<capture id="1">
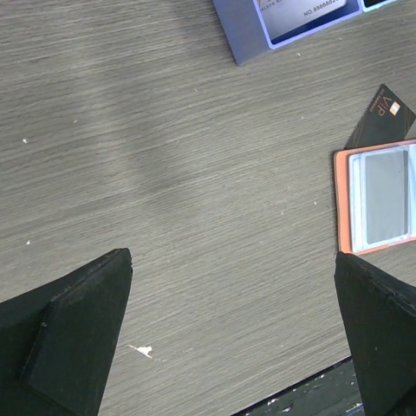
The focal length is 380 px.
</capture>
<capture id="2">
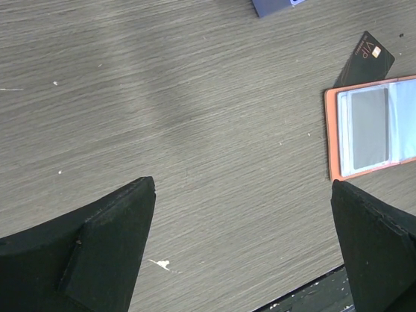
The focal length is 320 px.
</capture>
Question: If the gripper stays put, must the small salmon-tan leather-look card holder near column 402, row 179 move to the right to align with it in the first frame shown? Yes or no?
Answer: no

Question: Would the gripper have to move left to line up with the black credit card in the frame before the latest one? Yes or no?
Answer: no

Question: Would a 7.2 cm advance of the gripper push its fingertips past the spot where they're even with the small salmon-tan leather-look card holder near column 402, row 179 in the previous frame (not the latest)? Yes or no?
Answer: no

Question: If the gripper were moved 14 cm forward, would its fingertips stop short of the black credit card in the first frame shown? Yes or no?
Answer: yes

